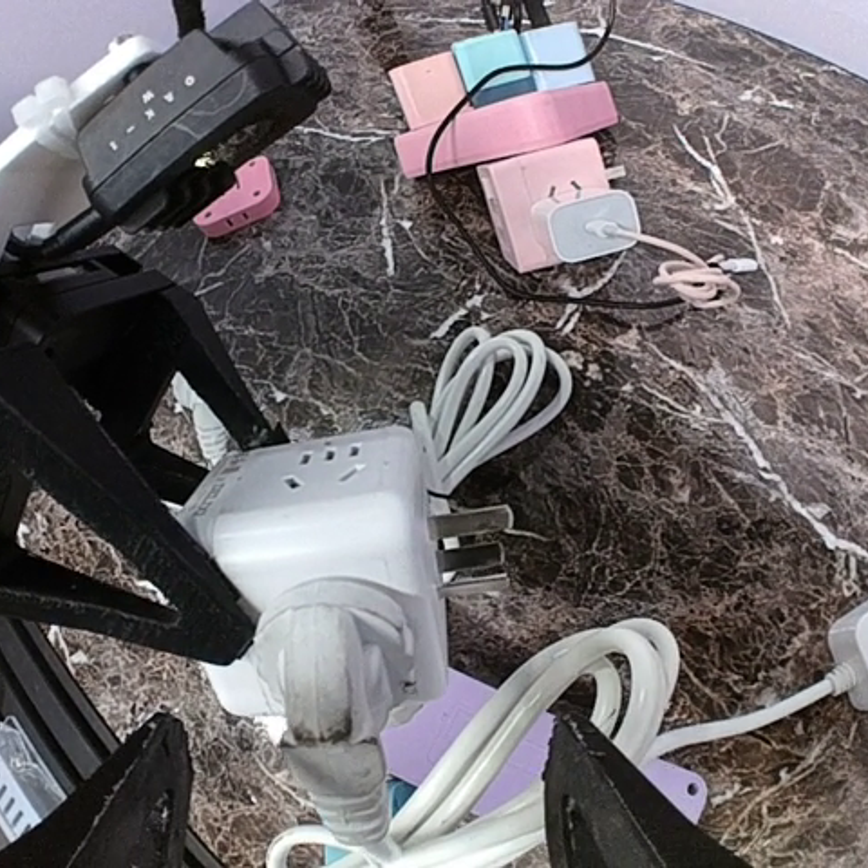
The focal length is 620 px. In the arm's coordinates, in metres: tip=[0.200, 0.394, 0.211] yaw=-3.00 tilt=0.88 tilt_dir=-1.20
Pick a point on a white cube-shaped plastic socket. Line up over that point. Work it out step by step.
White cube-shaped plastic socket: at (286, 516)
Where the gripper would land: (388, 743)
Error right in the picture ≈ -0.021 m
Error up in the picture ≈ 0.045 m
Picture right, in the arm's axes = (cos(yaw), sin(yaw)) = (cos(-3.00), sin(-3.00)) = (-0.990, -0.141)
Picture up, in the arm's axes = (-sin(yaw), cos(yaw)) = (0.141, -0.990)
Move = error right × picture right + error up × picture up = -0.021 × (-0.990, -0.141) + 0.045 × (0.141, -0.990) = (0.027, -0.042) m
Goal = tip + move = (0.200, 0.394) + (0.027, -0.042) = (0.227, 0.352) m
Distance to move = √(0.027² + (-0.042)²) = 0.050 m
Lined up before moving (within 0.02 m)? 0.050 ≥ 0.02, so no
